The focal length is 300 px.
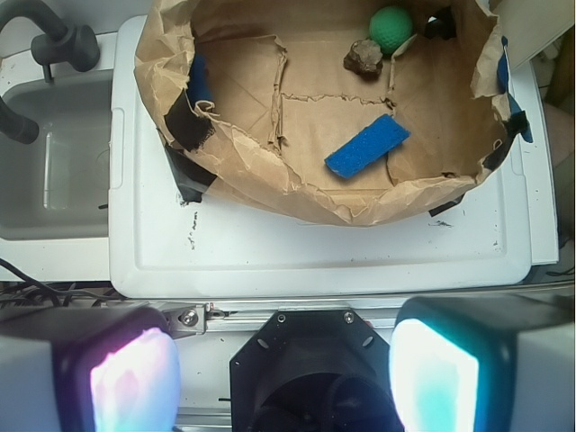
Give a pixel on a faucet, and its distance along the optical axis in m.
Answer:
(45,36), 0.274 m

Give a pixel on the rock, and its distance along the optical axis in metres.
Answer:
(364, 57), 0.267 metres

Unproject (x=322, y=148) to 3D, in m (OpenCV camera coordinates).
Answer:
(0.047, -0.069, 0.283)

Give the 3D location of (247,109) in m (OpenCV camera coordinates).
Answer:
(-0.026, -0.109, 0.288)

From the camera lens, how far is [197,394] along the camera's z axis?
27.6 cm

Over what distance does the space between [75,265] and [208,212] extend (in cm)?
15.4

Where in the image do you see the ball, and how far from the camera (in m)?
(391,28), 0.263 m

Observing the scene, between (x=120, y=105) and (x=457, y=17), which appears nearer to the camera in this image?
(x=457, y=17)

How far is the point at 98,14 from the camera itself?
0.964 feet

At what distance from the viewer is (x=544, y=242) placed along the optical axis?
0.895ft

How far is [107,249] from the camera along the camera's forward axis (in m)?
0.300

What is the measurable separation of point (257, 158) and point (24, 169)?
0.356 m

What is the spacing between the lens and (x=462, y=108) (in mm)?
264

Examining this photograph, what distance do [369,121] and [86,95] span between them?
319mm

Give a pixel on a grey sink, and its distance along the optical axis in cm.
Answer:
(54, 171), 35.9 cm

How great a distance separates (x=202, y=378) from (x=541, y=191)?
0.383 metres

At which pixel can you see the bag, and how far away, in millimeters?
(297, 193), 164 millimeters

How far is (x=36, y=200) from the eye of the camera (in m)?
0.350

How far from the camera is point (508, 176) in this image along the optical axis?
0.917ft

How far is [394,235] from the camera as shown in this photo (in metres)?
0.279

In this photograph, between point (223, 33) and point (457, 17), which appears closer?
point (457, 17)
